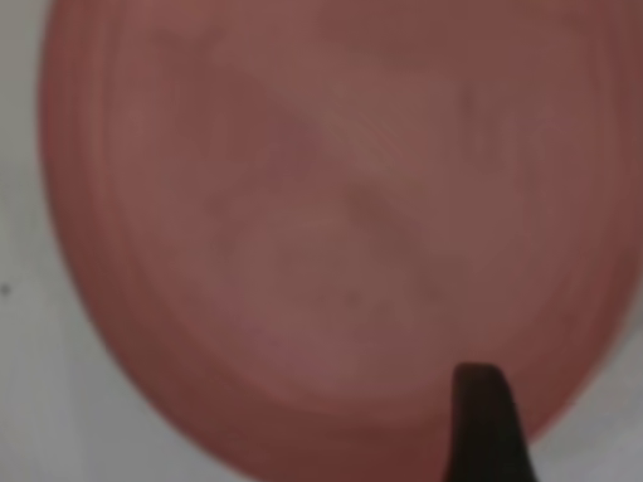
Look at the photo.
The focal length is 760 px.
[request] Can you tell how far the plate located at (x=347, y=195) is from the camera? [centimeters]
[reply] 22.8 cm
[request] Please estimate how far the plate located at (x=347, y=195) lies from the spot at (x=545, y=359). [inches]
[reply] 2.9 in
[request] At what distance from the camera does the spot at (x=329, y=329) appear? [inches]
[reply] 9.4 in
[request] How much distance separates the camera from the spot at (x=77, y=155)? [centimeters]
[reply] 27.8 cm
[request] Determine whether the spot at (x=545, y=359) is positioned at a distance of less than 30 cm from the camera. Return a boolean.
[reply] true
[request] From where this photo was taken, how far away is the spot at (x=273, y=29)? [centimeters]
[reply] 23.5 cm
